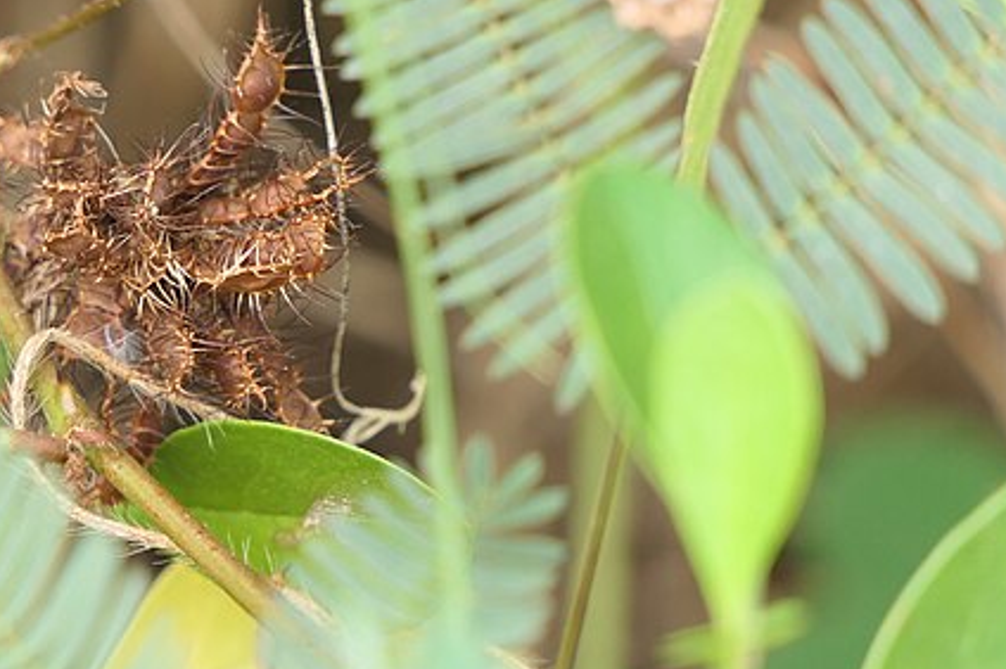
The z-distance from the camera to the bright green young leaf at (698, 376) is 0.198 metres.
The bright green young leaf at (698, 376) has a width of 0.014 metres.
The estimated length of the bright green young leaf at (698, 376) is 0.034 metres.
